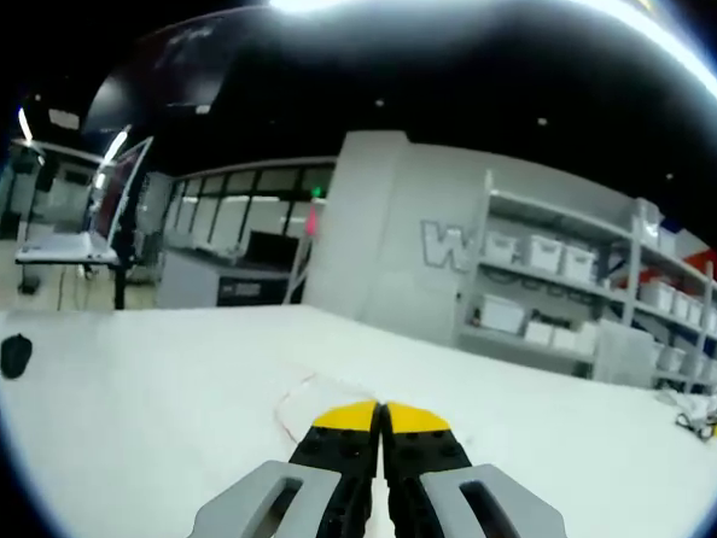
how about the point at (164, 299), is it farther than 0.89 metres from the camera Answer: yep
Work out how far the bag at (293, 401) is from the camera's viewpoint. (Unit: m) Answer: About 0.326 metres.
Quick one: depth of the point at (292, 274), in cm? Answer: Depth: 269.4 centimetres.
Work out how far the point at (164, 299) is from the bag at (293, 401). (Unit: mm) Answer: 2693 millimetres or so.
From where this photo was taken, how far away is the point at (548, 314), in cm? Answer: Looks like 202.6 centimetres.
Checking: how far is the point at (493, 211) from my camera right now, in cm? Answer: I'd estimate 220.9 centimetres.
